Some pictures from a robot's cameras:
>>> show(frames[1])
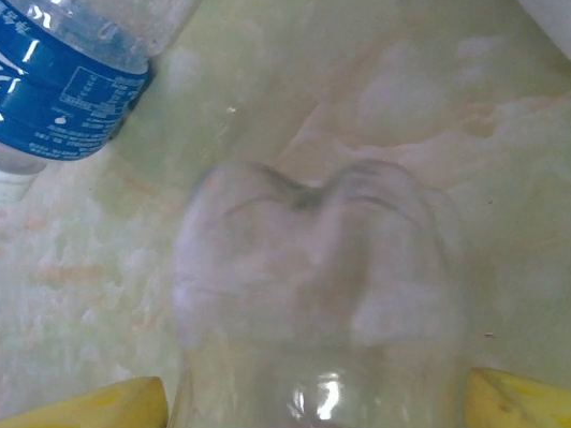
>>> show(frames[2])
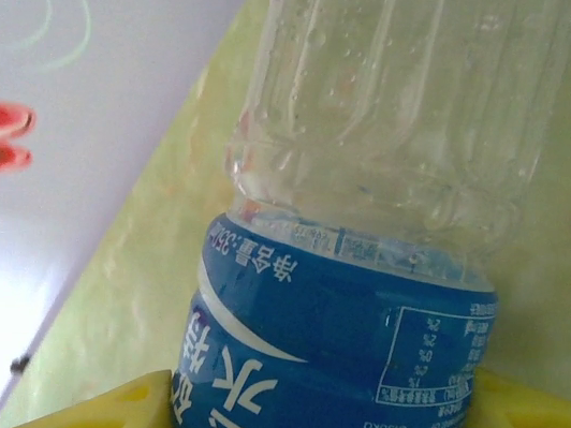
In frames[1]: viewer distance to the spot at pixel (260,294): 116 millimetres
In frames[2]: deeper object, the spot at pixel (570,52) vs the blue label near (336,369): the spot at pixel (570,52)
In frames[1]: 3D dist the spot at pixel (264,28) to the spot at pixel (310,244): 85 millimetres
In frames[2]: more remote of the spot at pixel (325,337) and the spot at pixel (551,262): the spot at pixel (551,262)
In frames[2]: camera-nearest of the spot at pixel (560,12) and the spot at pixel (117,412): the spot at pixel (117,412)
